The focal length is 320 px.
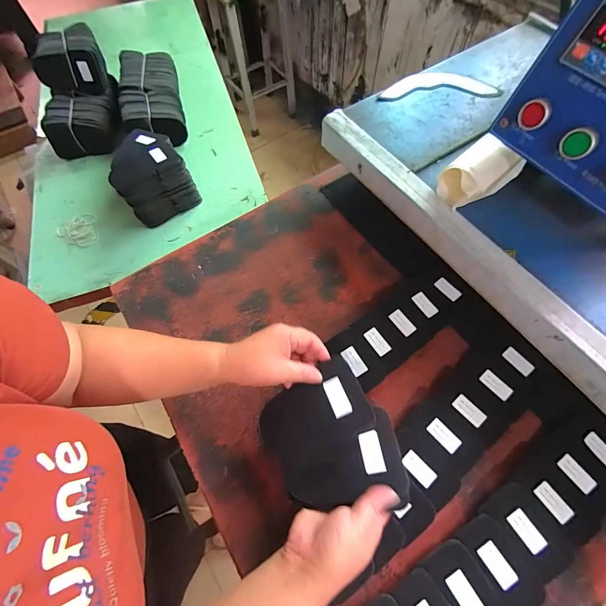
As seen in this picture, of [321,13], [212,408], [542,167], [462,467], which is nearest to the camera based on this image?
[542,167]

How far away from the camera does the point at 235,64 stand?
5.553 ft

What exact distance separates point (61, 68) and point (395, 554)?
110.5cm

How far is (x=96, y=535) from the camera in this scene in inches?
9.98

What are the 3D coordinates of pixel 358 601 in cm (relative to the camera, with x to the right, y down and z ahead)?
(6.2, 33.6, 36.8)

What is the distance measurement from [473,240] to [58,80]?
945 mm

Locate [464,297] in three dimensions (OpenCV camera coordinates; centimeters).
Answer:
(25.5, -0.9, 51.1)

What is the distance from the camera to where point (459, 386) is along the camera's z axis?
0.456m

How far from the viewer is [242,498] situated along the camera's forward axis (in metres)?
0.414

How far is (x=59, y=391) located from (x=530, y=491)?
545mm

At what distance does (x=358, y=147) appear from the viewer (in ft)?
1.637

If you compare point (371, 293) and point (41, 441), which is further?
point (371, 293)

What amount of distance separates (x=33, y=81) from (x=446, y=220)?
9.101 feet

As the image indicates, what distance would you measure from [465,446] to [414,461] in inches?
2.75

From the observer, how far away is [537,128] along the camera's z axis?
0.340 metres

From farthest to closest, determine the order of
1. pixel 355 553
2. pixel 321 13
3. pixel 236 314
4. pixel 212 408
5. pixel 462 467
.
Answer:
pixel 321 13, pixel 236 314, pixel 212 408, pixel 462 467, pixel 355 553

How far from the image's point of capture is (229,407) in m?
0.461

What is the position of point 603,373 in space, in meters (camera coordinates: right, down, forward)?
(0.321, 0.075, 0.349)

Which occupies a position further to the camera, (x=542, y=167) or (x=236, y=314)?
(x=236, y=314)

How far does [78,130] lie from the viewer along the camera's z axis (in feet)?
2.378

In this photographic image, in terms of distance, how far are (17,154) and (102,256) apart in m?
1.660

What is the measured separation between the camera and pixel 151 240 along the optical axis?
68.1 centimetres

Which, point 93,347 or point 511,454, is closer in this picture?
point 93,347
